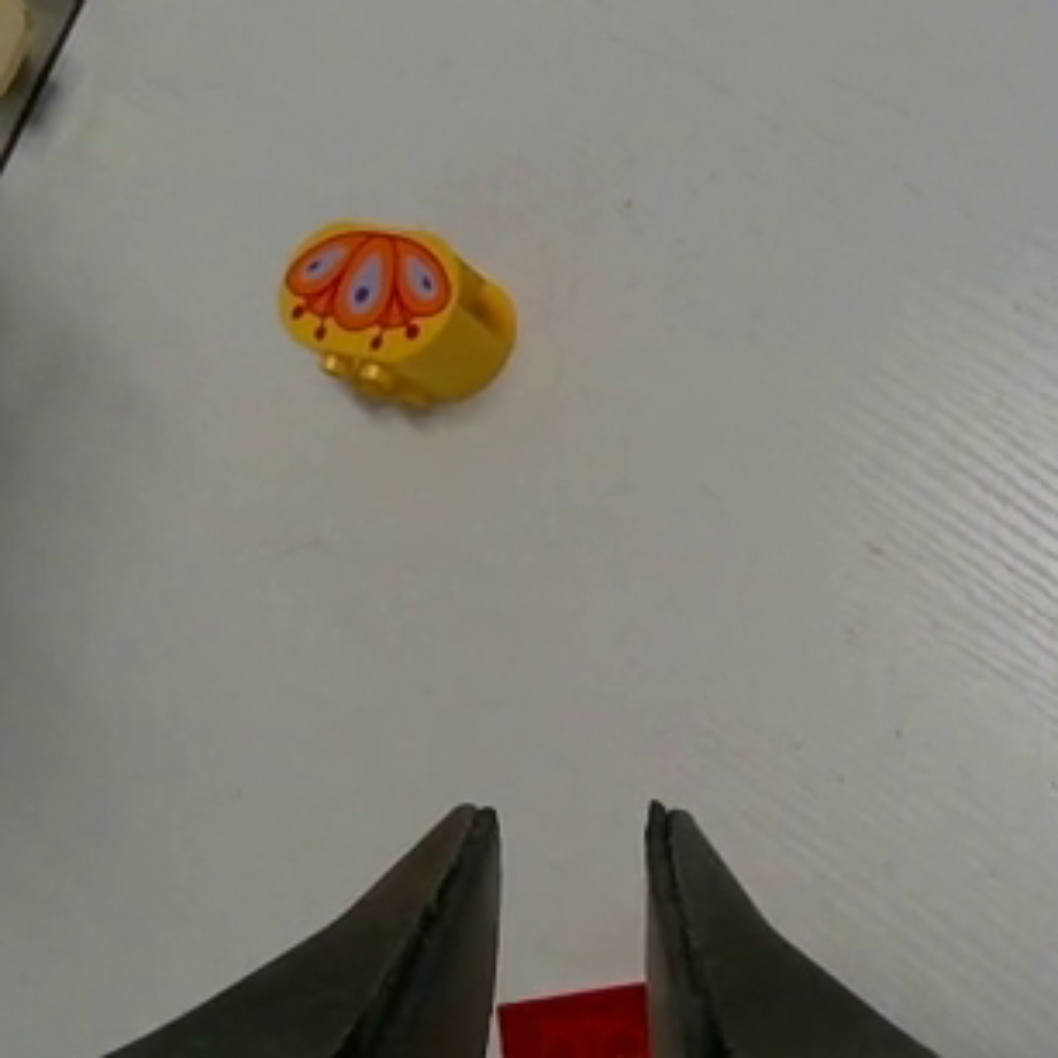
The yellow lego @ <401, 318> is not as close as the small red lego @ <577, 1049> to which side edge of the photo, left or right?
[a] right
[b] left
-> a
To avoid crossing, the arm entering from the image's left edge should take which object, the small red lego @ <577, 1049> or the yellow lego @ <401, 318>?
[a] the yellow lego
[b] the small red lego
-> a
